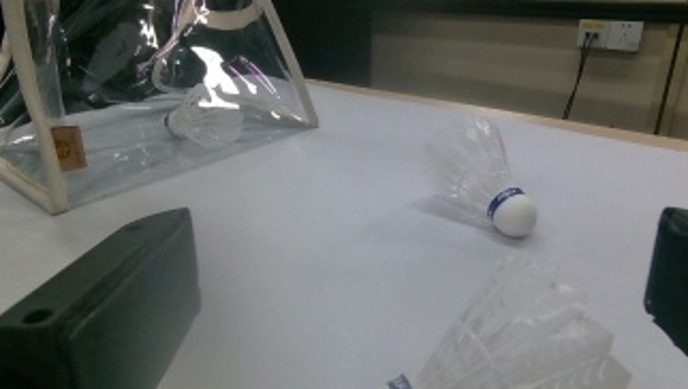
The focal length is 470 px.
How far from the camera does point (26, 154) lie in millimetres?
392

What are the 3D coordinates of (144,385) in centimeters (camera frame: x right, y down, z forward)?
(-2.8, 2.7, 6.7)

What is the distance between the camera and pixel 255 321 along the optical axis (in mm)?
220

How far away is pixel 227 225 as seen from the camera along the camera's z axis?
307 mm

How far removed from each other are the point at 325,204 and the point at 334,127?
17.6cm

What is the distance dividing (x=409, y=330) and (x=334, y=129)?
0.303 meters

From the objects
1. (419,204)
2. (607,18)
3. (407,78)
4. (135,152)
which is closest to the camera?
(419,204)

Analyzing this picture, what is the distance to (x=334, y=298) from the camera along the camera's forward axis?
9.10 inches

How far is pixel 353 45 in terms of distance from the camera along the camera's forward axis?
1.263 m

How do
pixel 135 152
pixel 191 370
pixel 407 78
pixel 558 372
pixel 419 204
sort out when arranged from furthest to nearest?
pixel 407 78, pixel 135 152, pixel 419 204, pixel 191 370, pixel 558 372

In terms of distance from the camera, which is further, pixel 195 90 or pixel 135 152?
pixel 195 90

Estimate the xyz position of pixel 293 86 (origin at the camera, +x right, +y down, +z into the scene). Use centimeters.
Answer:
(-5.0, -11.0, 47.6)

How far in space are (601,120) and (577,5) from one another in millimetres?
331

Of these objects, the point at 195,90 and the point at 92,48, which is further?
the point at 195,90

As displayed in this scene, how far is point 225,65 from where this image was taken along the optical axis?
1.414 ft

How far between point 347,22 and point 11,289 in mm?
1113

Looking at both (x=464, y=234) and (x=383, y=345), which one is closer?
(x=383, y=345)

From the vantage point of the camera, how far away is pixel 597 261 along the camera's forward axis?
0.793 feet

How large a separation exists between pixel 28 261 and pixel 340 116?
32.5 cm

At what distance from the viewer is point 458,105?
57.7 cm

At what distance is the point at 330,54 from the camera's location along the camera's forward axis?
122.7 cm

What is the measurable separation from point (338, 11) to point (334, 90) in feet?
2.190

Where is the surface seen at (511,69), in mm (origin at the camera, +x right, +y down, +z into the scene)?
(528, -394, 1420)
